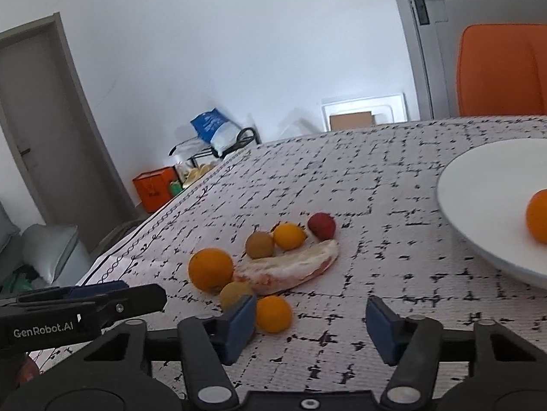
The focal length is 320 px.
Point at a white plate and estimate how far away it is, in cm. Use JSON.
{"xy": [486, 188], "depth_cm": 24.8}
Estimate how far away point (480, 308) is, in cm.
17.3
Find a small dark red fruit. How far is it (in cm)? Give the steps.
Location: (321, 223)
Edges: (312, 215), (333, 236)
Span in the image = √((333 - 312)² + (236 - 215)²) = 30 px
Real span ≈ 2.5 cm
Depth = focal length × real span / span in the image = 320 × 2.5 / 30 = 26.7 cm
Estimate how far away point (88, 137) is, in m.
2.11
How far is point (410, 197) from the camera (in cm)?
29.4
